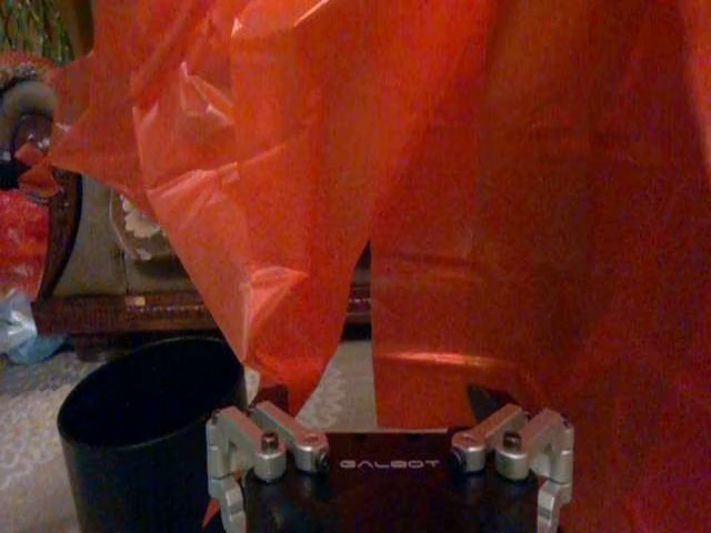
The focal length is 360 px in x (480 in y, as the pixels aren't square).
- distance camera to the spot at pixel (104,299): 1.02 meters
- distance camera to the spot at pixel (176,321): 1.04 meters
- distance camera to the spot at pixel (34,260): 1.06 meters
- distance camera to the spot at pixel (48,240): 0.97 meters
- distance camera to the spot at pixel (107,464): 0.38 meters
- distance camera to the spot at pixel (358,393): 0.92 meters
